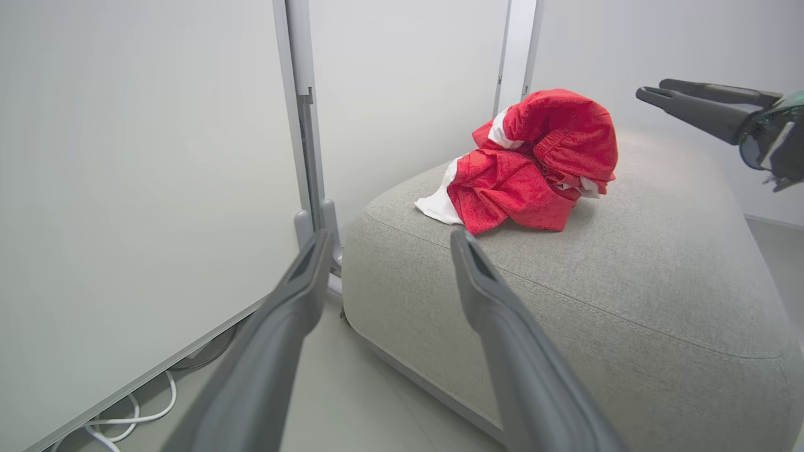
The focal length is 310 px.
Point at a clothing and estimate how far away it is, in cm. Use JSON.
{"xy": [534, 163], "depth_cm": 38.8}
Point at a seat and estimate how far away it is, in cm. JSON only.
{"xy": [596, 282], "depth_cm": 31.6}
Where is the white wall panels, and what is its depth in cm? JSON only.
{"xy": [125, 189], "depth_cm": 42.7}
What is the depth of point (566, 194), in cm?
37.3
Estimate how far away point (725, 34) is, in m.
0.870
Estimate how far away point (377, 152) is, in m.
0.871
